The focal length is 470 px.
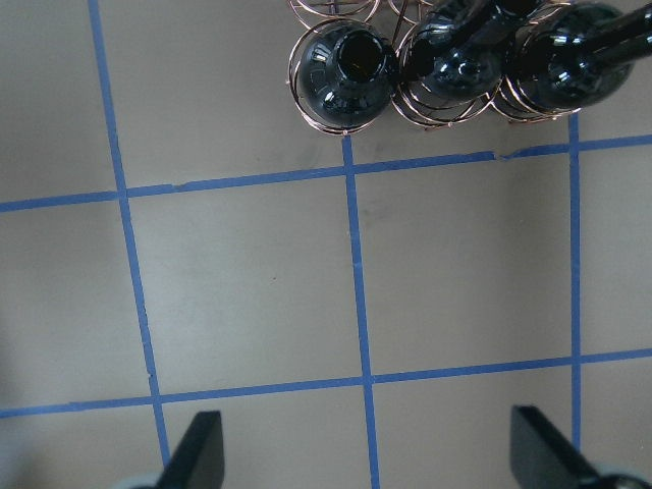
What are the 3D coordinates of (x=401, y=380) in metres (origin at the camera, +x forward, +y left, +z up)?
(0.541, -0.084, -0.155)

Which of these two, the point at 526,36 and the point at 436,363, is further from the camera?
the point at 436,363

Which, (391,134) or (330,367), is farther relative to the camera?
(330,367)

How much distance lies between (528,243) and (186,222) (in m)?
0.370

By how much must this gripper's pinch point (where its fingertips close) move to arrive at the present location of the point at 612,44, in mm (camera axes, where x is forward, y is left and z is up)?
(120, -158, 177)

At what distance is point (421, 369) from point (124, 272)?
34.8 centimetres

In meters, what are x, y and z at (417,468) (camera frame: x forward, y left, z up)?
(0.560, -0.105, -0.264)

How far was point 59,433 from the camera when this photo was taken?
21.88 inches

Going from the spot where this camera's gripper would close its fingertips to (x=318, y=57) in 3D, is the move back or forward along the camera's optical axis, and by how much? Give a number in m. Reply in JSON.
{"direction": "forward", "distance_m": 0.162}

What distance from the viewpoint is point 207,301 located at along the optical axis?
52.7 cm

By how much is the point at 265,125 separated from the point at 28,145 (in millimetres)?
253

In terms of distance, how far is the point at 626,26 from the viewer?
0.869 feet

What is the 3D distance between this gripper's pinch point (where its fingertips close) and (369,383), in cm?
39.7

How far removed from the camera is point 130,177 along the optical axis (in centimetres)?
50.5

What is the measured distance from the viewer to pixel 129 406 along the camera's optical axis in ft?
1.802

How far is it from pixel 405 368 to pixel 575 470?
0.439 metres

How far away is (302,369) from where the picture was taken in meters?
0.540

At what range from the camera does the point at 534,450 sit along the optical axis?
128 millimetres

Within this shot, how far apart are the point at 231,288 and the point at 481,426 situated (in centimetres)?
32.9

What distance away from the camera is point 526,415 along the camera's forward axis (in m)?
0.135

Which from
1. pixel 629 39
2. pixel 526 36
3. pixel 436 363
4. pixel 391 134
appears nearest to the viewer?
pixel 629 39

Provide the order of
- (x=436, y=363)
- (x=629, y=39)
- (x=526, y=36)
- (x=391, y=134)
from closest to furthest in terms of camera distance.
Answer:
(x=629, y=39) < (x=526, y=36) < (x=391, y=134) < (x=436, y=363)

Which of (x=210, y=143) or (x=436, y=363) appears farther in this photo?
(x=436, y=363)

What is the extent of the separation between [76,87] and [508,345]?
21.34 inches

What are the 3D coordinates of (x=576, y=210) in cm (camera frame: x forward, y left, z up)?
(50.8, -26.6, 3.7)

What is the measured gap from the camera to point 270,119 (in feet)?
1.620

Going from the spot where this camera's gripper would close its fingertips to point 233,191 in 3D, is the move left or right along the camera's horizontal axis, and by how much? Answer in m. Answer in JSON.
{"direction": "left", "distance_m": 0.113}
